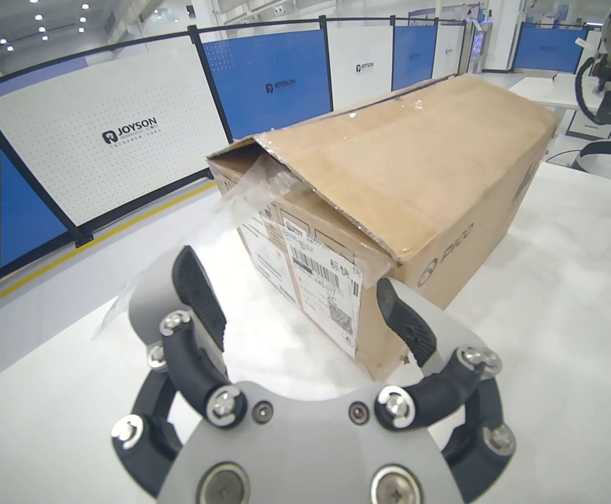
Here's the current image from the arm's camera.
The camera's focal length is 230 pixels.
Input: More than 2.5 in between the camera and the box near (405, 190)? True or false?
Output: True.
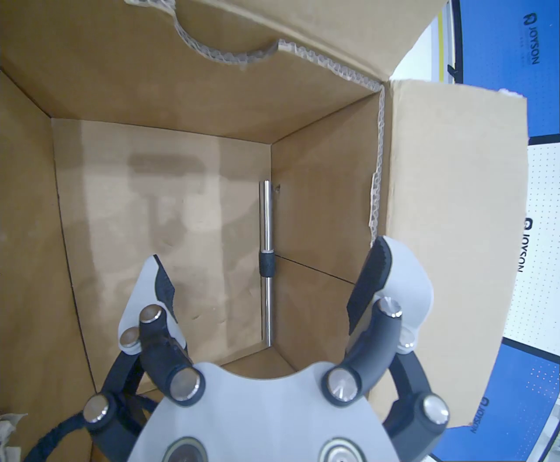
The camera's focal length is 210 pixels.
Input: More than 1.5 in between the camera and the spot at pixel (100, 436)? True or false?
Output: True.
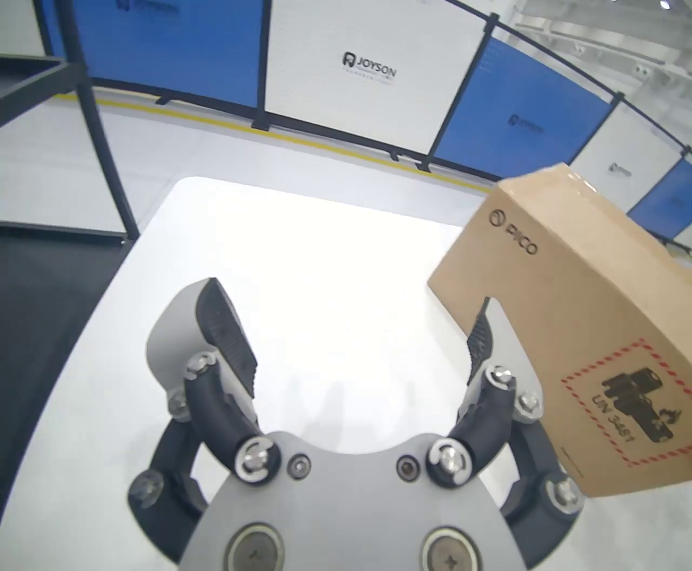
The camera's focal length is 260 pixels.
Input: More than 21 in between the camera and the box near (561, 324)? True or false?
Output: False.
